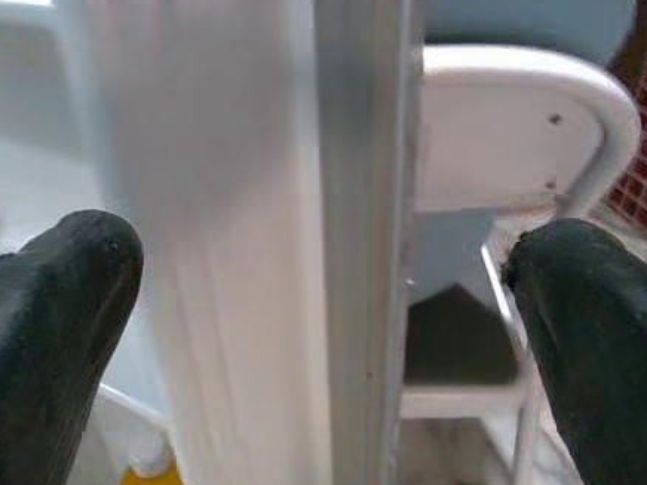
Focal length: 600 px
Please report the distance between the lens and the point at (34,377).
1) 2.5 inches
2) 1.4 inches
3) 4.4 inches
1) 2.5 inches

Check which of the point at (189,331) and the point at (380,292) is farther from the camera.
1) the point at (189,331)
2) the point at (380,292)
2) the point at (380,292)

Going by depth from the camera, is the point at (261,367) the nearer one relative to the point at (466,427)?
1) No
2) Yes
2) Yes

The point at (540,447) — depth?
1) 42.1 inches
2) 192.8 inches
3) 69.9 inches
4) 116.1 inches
1) 42.1 inches

